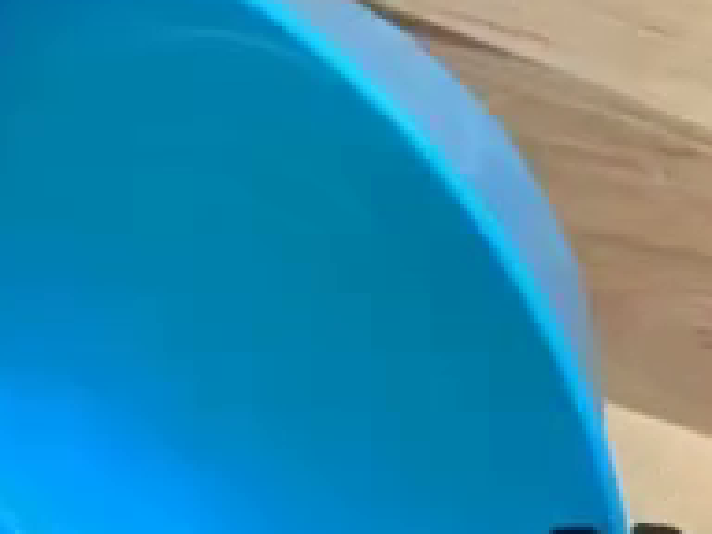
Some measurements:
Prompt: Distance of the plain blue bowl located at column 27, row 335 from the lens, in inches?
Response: 6.1in from the camera.

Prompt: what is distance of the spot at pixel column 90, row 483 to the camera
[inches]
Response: Approximately 6.3in.

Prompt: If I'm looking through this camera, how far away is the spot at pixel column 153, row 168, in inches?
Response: Its depth is about 5.6in.

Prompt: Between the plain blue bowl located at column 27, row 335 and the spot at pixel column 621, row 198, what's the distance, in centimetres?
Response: Approximately 8.1cm.

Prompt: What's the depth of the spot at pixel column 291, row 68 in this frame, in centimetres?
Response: Roughly 13.3cm from the viewpoint.

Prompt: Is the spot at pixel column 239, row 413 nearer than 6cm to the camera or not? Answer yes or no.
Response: no

